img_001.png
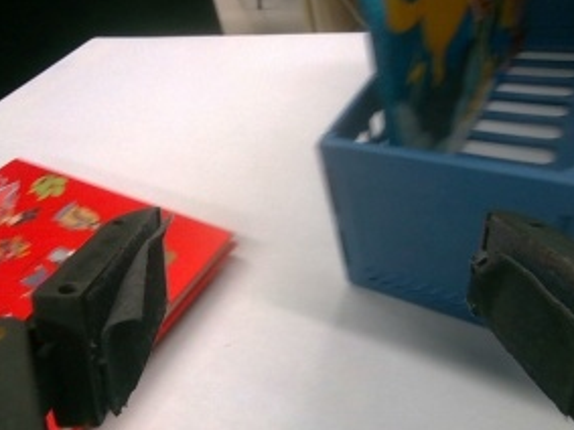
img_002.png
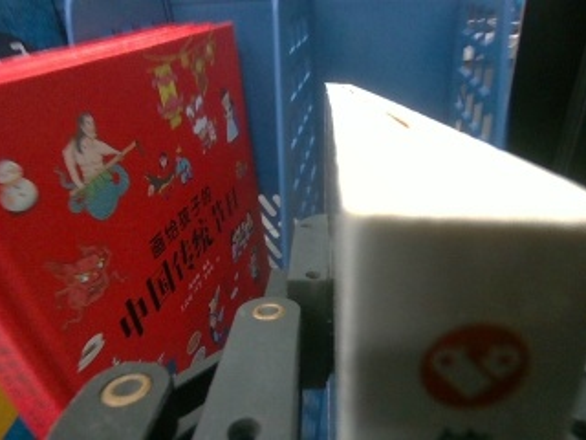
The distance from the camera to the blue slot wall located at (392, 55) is twenty-six centimetres.
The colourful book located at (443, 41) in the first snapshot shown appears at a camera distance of twenty-one centimetres.
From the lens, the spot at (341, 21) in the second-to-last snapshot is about one hundred eighty-six centimetres away.
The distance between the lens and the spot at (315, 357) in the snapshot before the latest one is twenty centimetres.
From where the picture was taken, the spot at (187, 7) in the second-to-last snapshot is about one hundred forty-seven centimetres away.
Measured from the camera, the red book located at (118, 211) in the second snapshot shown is fifteen centimetres away.
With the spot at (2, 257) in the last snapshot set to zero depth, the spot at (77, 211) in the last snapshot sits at two centimetres.
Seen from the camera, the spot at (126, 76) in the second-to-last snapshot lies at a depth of forty-nine centimetres.
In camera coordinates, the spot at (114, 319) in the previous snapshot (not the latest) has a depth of seven centimetres.
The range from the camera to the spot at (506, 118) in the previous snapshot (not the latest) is twenty-nine centimetres.
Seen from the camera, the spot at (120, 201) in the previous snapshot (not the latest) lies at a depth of twenty-eight centimetres.
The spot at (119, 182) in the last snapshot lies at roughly fifteen centimetres from the camera.
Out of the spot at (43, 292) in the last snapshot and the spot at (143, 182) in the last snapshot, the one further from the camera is the spot at (143, 182) in the last snapshot.
